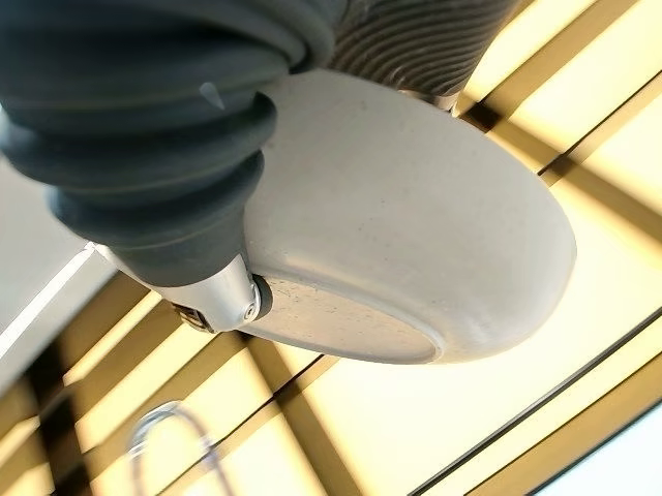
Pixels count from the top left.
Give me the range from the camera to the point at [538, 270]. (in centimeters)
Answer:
11.2 centimetres
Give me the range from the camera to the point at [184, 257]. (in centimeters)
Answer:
8.8 centimetres
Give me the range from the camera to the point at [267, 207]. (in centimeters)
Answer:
9.5 centimetres
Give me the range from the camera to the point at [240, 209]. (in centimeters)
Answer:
9.1 centimetres
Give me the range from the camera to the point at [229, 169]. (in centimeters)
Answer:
7.6 centimetres
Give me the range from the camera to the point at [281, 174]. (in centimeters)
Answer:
9.1 centimetres
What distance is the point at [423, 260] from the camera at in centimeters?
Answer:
10.3 centimetres
